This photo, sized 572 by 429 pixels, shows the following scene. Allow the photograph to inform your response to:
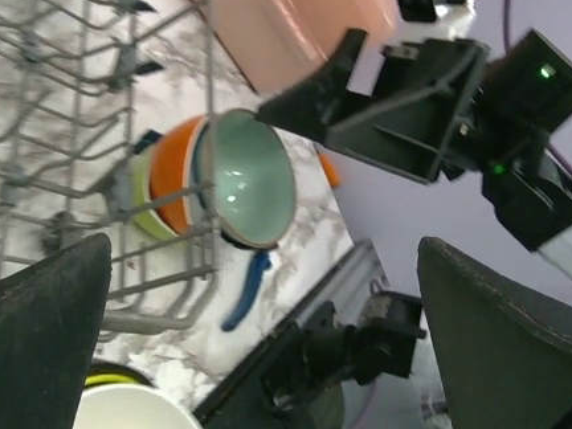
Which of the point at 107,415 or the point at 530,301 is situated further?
the point at 107,415

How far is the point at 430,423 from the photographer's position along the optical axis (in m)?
0.922

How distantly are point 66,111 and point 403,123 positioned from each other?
285mm

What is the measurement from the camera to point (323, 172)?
2.852 ft

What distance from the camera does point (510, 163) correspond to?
0.413 meters

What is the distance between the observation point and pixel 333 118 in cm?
42.5

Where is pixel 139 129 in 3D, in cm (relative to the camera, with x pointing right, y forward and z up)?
(-14.5, 50.9, 8.5)

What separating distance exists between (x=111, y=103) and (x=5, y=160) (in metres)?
0.131

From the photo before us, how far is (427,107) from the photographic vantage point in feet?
1.108

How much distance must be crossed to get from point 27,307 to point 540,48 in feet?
1.260

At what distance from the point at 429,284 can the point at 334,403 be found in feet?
1.874

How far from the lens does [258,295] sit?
60.0 centimetres

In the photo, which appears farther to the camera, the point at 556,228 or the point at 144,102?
the point at 144,102

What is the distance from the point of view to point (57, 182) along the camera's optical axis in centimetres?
41.2

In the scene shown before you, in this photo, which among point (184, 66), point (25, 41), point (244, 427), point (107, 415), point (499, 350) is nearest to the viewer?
point (499, 350)

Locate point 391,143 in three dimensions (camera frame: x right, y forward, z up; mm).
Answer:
(68, 335, 46)

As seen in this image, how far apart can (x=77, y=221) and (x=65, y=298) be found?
29.5cm

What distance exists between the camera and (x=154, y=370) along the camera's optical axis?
0.445 meters

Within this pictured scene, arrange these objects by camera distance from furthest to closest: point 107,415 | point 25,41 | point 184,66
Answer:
1. point 184,66
2. point 25,41
3. point 107,415

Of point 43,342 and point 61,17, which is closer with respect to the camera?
point 43,342

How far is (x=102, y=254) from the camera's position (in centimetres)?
14.3

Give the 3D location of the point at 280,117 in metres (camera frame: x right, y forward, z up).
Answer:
(-0.005, 0.397, 0.075)
